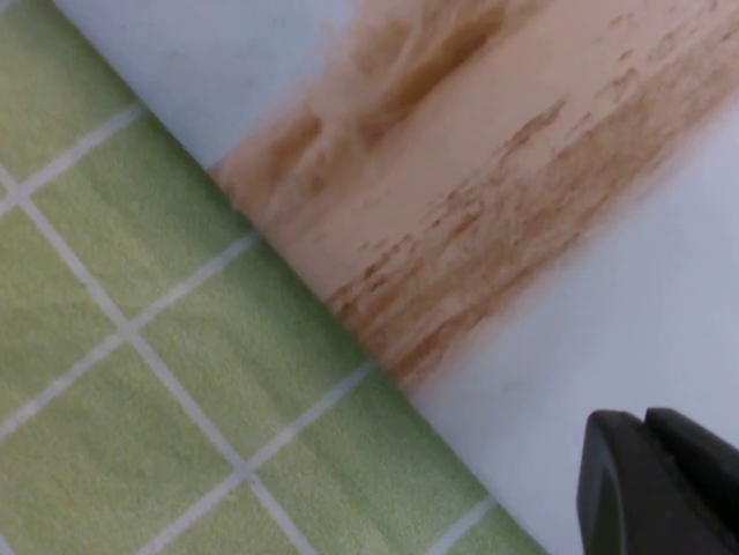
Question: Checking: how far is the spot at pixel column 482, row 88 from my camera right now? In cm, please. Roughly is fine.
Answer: roughly 20 centimetres

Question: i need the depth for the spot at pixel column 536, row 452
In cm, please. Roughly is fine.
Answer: roughly 18 centimetres

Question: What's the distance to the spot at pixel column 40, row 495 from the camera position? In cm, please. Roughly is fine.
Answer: roughly 18 centimetres

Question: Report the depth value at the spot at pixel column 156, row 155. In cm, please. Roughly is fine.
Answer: roughly 19 centimetres

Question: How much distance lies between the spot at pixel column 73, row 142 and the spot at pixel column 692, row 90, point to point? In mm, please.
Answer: roughly 174 millimetres

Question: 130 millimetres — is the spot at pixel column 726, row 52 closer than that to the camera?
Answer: no

